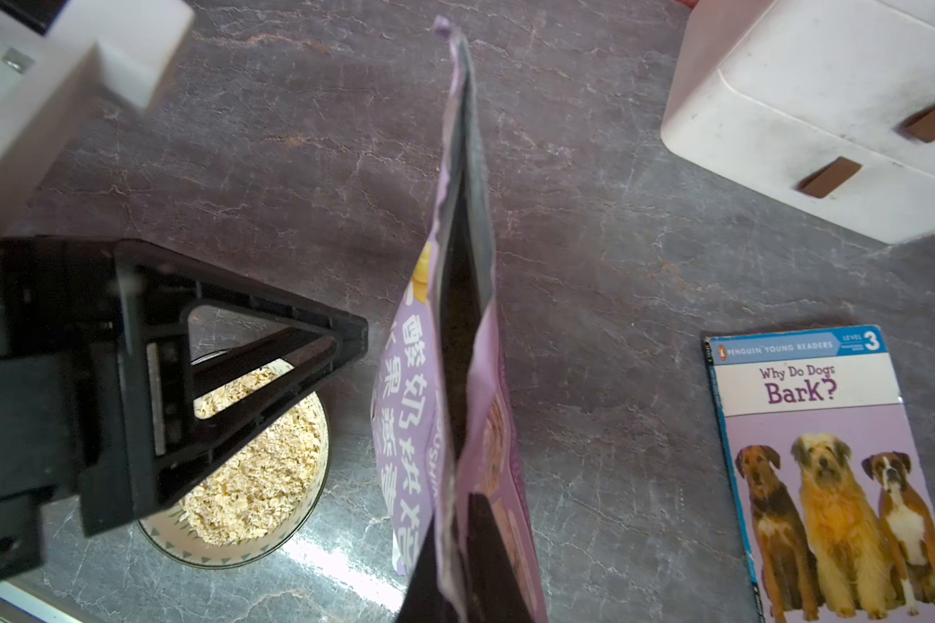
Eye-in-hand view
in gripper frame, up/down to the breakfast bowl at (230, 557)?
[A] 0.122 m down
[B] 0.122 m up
[A] 0.122 m down
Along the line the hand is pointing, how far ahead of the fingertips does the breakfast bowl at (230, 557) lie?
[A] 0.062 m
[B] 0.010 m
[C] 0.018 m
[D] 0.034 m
[A] 0.062 m
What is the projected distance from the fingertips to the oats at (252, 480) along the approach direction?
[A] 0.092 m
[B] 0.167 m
[A] 0.092 m
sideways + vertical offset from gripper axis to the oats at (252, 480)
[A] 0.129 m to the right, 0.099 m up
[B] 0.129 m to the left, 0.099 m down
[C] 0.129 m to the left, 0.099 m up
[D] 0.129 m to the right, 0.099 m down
[B] 0.129 m to the left, 0.099 m down
